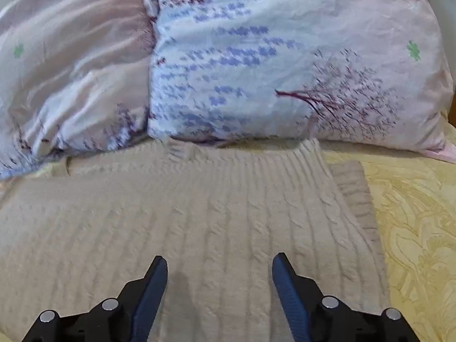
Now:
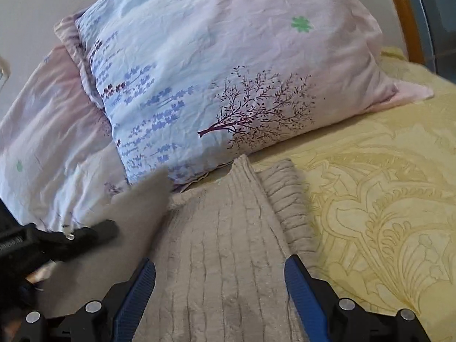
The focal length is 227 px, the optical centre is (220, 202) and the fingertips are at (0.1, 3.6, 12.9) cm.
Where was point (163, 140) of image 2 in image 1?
[228, 79]
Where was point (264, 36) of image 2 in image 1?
[383, 40]
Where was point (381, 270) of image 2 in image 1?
[427, 305]
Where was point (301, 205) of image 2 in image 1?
[377, 219]
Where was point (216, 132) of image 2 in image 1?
[296, 100]
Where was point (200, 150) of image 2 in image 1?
[267, 111]
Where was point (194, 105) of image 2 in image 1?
[286, 61]
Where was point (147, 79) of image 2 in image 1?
[240, 7]
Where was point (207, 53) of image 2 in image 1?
[325, 20]
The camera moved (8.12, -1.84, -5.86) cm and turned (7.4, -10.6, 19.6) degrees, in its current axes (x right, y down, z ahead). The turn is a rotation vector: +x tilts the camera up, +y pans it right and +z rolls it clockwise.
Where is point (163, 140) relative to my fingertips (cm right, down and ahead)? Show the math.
Same point in image 1: (228, 79)
Lens distortion: noticeable, but triangulation still works here
Without the rotation = (228, 79) rotated by (-7.4, 10.6, -19.6) degrees = (233, 111)
Parallax in x = 233 − 163 = 70 px
Pixels from centre = 233 − 220 = 13 px
Depth = (focal length × move right − pixels from centre × move ahead) ÷ parallax = (227 × 8.12 − 13 × (-5.86)) ÷ 70 = (1843.24 − (-76.18)) ÷ 70 = 1919.42 ÷ 70 = 27.4 cm
Right of the camera ≈ -7.2 cm
Down from the camera ≈ -7.8 cm
From the fingertips = (right, down, depth) − fingertips = (-7.2, -7.8, 27.4) − (0.1, 3.6, 12.9) = (-7.3, -11.4, 14.5) cm
Between the fingers? no
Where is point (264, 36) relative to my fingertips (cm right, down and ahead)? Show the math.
Same point in image 1: (383, 40)
Lens distortion: too large to triangulate
Depth by eye ≈ 19.5 cm
Right of the camera ≈ 4.8 cm
Down from the camera ≈ -17.9 cm
From the fingertips = (right, down, depth) − fingertips = (4.8, -17.9, 19.5) − (0.1, 3.6, 12.9) = (4.7, -21.5, 6.6) cm
Between the fingers? no
